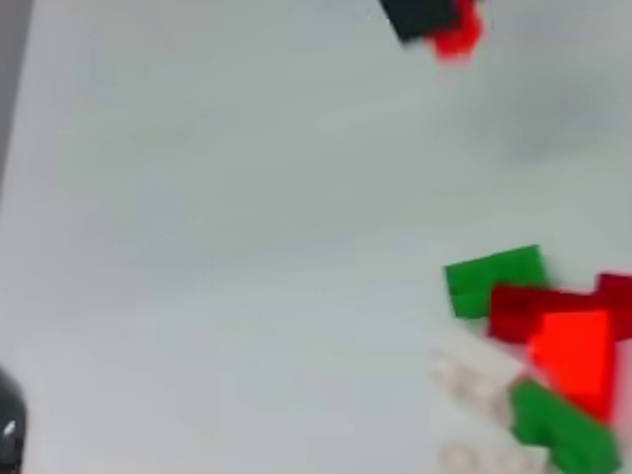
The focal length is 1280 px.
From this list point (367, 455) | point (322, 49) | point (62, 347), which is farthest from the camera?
point (322, 49)

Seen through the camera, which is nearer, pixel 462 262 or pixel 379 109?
pixel 462 262

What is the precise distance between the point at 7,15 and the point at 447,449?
558 mm

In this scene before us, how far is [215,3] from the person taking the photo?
2.005ft

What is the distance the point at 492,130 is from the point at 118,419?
6.70 inches

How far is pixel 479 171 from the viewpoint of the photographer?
1.508 feet

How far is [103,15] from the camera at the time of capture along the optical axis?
2.076 feet

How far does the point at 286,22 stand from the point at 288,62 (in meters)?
0.035

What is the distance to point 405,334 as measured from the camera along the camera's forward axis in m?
0.410

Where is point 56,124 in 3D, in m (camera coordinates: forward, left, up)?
(0.569, 0.114, 0.050)

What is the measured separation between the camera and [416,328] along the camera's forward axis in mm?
412

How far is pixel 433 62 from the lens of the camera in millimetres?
519

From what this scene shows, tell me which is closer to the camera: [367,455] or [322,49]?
[367,455]

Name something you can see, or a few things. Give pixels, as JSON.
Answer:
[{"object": "red block", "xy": [462, 32]}]

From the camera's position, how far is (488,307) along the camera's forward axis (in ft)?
1.318

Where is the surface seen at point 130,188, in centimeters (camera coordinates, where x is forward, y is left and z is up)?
(51.6, 7.4, 2.0)

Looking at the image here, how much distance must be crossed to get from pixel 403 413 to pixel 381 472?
0.070 ft

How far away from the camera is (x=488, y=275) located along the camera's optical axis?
402mm
